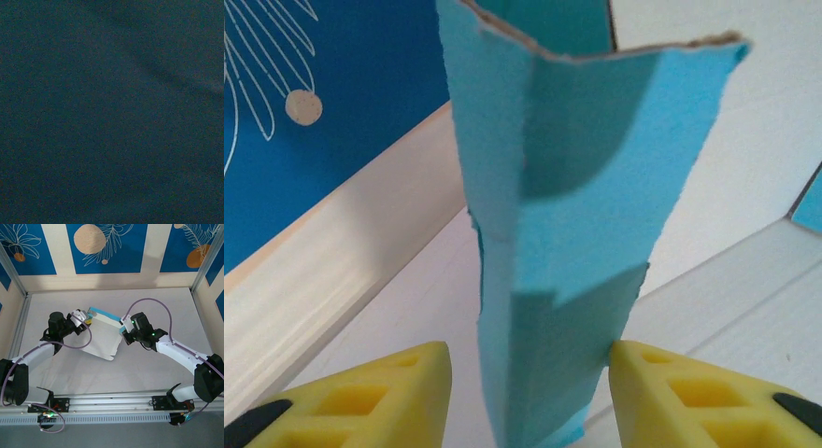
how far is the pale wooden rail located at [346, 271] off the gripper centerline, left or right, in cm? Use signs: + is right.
-22.5
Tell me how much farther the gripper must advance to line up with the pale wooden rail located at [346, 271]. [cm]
31.3
